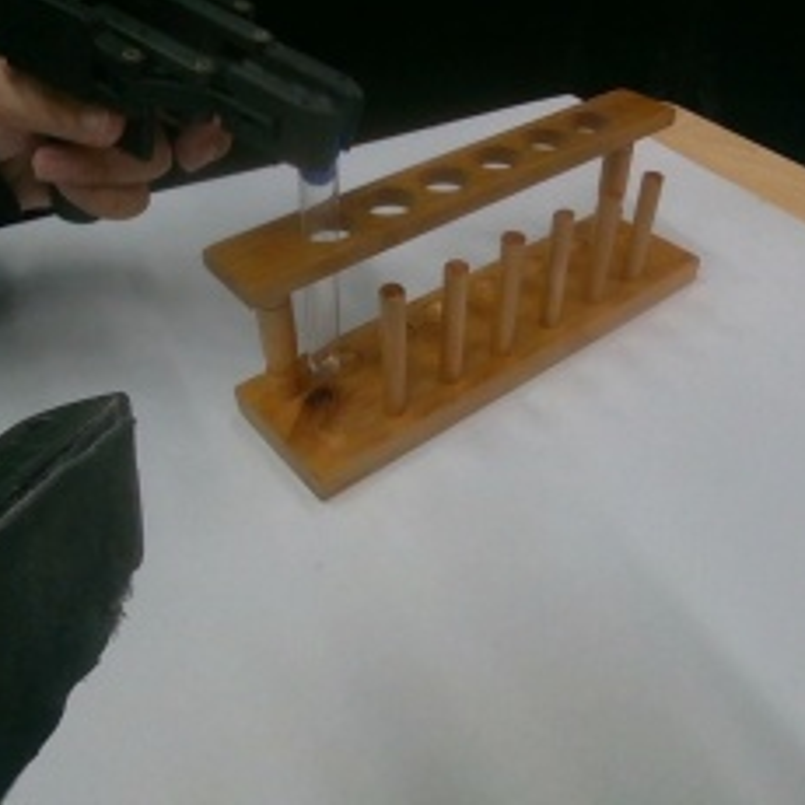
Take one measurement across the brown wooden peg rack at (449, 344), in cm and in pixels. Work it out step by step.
Real size ≈ 20.4 cm
Edge pixels: (248, 378), (653, 221)
Apparent size = √((653 − 248)² + (378 − 221)²) = 434 px
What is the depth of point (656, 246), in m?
0.405
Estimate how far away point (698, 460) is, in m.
0.312
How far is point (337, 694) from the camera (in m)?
0.239
